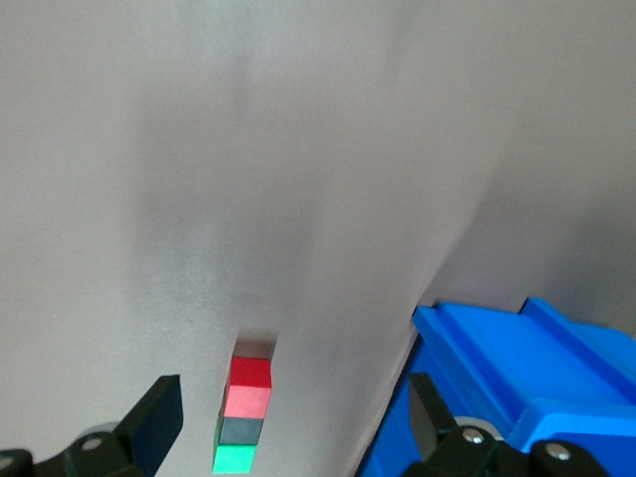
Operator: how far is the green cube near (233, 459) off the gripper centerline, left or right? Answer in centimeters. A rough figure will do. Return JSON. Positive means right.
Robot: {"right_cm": -7}
